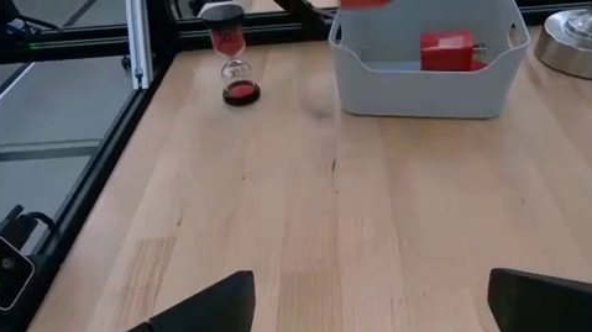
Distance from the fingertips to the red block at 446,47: 15.1 inches.
